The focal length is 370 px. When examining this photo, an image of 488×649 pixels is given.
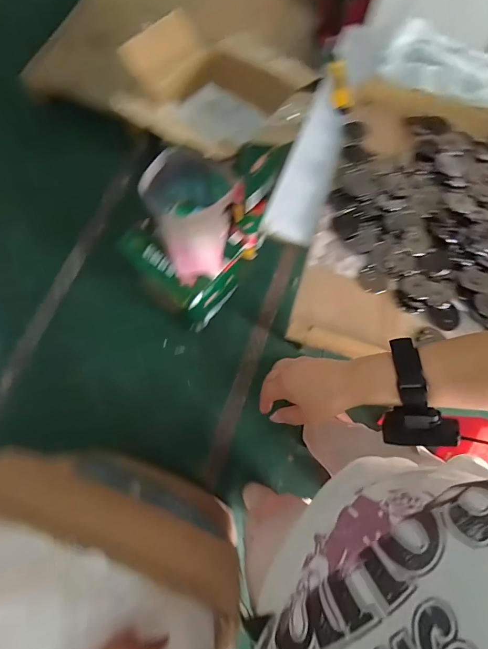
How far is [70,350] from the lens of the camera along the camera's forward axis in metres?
1.276

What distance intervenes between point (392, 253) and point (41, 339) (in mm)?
1169

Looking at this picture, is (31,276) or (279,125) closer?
(279,125)

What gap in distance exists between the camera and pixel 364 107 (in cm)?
79.1

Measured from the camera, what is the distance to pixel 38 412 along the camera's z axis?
121.1 centimetres

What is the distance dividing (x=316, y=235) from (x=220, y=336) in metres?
0.762

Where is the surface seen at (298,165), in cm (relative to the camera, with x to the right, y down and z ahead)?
(11.2, -32.3, 74.9)

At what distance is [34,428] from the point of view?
1.190 meters

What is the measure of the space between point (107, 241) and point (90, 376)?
0.492 meters

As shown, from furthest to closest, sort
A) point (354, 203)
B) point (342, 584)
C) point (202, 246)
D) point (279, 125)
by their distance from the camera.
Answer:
point (202, 246), point (279, 125), point (354, 203), point (342, 584)

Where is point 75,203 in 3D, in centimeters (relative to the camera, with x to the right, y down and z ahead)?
(-91.7, -66.2, 204.0)

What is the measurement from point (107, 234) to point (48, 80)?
37.94 inches

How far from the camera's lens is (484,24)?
1.512 m

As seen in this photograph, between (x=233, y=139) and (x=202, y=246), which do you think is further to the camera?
(x=233, y=139)

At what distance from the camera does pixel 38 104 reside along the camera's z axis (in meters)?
1.731

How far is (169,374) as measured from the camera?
128.6 cm

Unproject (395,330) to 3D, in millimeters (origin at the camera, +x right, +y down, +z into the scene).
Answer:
(263, 11, 640)

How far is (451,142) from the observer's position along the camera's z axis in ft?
2.580

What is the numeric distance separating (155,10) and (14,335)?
1.742 m

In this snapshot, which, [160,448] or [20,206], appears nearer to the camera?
[160,448]

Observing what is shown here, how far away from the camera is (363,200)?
70.6cm

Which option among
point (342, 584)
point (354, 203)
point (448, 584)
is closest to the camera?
point (448, 584)

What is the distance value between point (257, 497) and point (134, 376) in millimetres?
561
